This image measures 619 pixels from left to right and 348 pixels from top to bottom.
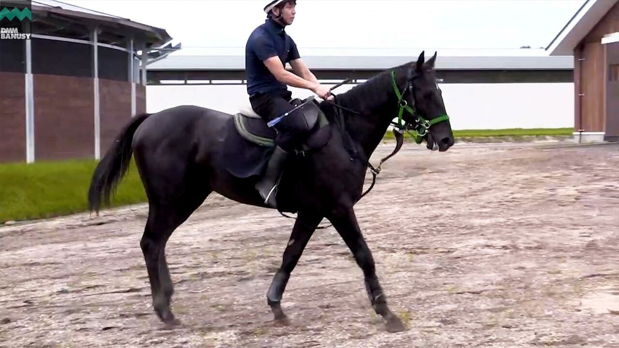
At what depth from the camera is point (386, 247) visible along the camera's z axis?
9.55 m

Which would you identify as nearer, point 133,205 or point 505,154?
point 133,205

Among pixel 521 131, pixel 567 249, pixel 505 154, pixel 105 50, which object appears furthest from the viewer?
pixel 521 131

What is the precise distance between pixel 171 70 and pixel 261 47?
31.6 metres

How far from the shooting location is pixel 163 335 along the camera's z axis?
249 inches

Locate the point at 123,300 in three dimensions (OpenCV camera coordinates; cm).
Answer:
(-174, 118, 753)

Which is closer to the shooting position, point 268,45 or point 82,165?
point 268,45

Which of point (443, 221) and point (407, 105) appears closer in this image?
point (407, 105)

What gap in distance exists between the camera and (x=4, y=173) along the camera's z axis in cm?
1630

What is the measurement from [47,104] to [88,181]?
18.6 feet

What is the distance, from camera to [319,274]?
8305 mm

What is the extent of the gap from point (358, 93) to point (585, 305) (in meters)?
2.60

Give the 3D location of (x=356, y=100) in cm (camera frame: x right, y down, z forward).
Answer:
(38, -60, 659)

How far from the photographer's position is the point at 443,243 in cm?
958

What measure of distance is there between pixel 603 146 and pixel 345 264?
1324 centimetres

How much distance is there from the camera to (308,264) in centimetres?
881

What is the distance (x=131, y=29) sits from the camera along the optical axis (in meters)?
24.3

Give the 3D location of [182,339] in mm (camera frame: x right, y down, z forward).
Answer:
(-973, 1261, 6156)

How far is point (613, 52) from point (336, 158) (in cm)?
1883

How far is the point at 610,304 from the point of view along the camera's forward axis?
671cm

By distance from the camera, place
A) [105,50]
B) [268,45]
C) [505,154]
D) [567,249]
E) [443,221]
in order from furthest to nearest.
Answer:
[105,50] > [505,154] > [443,221] > [567,249] > [268,45]

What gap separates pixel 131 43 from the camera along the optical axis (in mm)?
24922

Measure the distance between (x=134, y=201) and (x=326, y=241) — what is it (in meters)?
7.20
